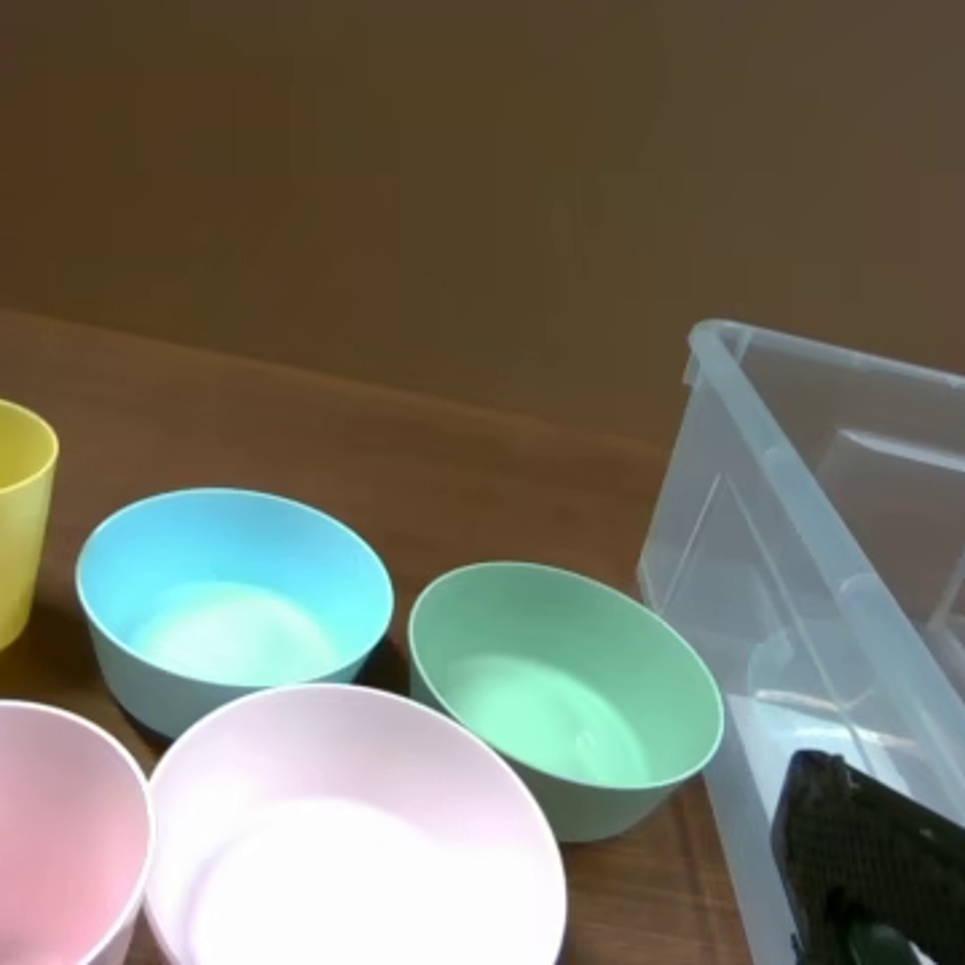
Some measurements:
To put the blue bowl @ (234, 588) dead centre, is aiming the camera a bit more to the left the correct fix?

yes

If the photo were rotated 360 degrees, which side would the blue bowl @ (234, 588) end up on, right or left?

left

